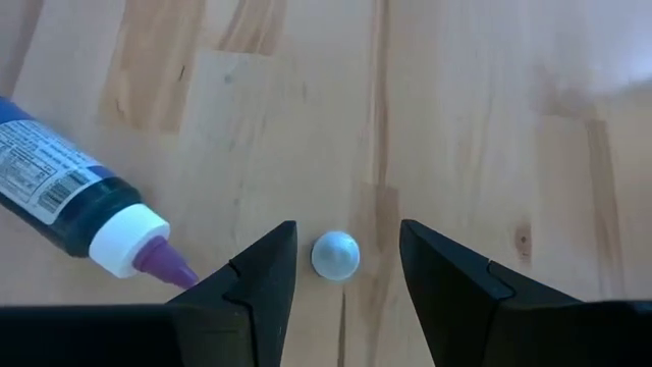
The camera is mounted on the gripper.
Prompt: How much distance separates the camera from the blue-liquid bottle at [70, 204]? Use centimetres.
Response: 12.2

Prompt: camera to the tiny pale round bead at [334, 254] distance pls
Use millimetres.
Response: 146

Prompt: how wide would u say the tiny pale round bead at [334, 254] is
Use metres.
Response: 0.022

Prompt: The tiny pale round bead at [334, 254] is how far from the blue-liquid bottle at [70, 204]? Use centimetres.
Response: 10.4

